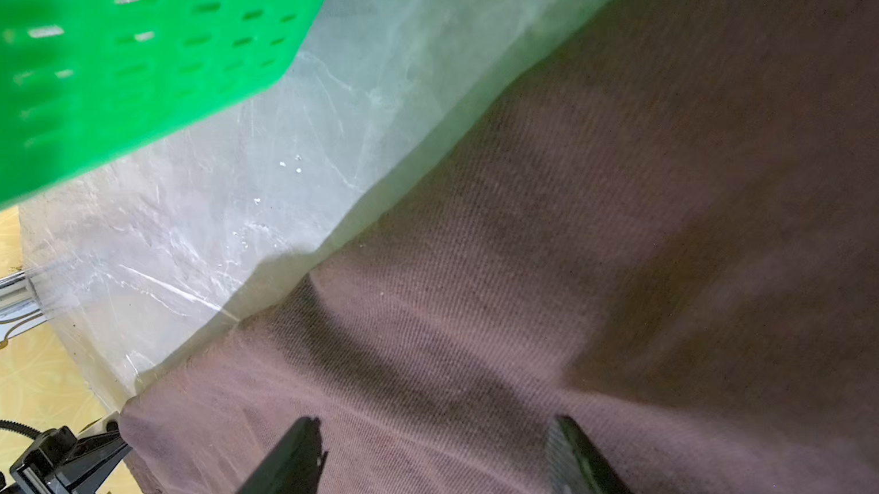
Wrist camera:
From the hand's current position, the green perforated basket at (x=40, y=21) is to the left.
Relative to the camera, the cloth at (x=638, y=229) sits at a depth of 0.080 m.
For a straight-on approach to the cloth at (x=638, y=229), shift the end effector 0.045 m right and 0.050 m up.
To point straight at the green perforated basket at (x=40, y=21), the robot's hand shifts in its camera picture up.
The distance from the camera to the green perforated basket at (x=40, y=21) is 0.053 m.
